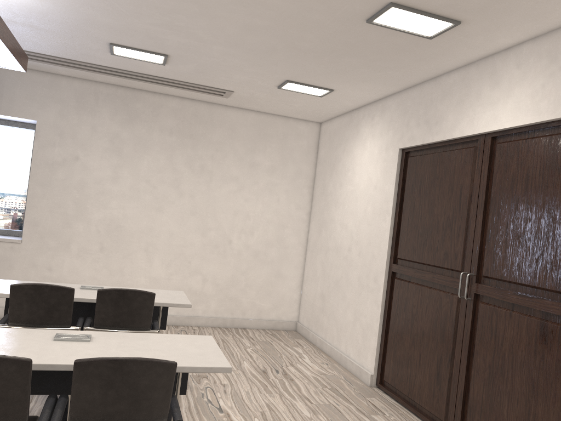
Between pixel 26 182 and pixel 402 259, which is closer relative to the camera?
pixel 402 259

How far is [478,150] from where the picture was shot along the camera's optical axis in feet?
12.3

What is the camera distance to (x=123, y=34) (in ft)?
13.6

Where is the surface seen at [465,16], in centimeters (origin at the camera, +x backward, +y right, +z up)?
(-307, 117, 123)

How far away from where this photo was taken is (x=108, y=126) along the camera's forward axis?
600cm

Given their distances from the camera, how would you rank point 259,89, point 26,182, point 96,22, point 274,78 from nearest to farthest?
point 96,22 → point 274,78 → point 259,89 → point 26,182

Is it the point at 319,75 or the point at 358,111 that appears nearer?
the point at 319,75

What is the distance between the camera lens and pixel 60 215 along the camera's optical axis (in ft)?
19.2

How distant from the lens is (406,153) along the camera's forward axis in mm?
4730

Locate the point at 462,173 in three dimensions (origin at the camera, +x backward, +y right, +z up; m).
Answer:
(-3.90, 1.46, 0.30)

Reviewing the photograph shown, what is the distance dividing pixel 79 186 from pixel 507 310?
4863mm

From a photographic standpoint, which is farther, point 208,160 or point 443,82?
point 208,160

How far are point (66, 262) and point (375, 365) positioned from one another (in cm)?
381

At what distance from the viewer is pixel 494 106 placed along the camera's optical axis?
3560 mm

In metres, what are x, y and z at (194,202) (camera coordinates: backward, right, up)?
(-6.33, -1.12, 0.11)

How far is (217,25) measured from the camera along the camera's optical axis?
371 centimetres

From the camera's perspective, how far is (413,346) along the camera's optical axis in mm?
4248

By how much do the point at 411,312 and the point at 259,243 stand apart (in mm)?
2740

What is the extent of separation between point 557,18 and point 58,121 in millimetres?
5213

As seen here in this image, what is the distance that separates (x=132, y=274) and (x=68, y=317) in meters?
2.95

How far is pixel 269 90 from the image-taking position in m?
5.43

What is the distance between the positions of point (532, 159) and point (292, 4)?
1.89 metres

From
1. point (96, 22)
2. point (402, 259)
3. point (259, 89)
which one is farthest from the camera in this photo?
point (259, 89)
